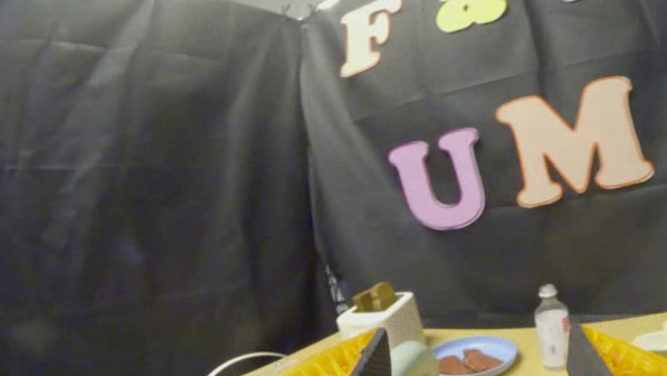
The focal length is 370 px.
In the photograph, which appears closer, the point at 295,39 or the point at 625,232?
the point at 625,232

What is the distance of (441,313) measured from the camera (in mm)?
1037

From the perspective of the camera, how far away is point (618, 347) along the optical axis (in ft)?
0.286

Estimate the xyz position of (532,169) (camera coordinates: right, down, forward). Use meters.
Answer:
(0.483, -0.054, 0.802)

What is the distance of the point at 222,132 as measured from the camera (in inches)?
43.82

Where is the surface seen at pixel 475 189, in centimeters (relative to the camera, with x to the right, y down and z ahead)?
(37.2, 0.5, 91.5)

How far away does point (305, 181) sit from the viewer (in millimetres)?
1319

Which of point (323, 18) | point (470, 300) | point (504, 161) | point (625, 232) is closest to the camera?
point (625, 232)

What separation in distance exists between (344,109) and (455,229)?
58.7 cm

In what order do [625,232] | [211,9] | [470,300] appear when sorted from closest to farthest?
[625,232] < [470,300] < [211,9]

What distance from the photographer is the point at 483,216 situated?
0.914m

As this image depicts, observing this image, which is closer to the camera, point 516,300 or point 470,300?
point 516,300

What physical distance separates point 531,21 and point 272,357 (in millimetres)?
1361

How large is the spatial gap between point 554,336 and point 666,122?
24.20 inches

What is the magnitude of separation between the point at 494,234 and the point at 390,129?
1.565ft

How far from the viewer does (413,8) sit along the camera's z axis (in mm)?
1053

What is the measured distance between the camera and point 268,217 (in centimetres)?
119.0

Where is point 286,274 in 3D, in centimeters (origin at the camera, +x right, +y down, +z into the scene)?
(-17.1, 31.7, 118.6)

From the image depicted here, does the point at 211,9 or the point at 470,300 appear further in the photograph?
the point at 211,9

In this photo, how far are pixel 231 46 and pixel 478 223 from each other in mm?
1035

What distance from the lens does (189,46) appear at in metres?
1.033

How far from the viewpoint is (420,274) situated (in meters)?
1.072

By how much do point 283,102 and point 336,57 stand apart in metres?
0.261
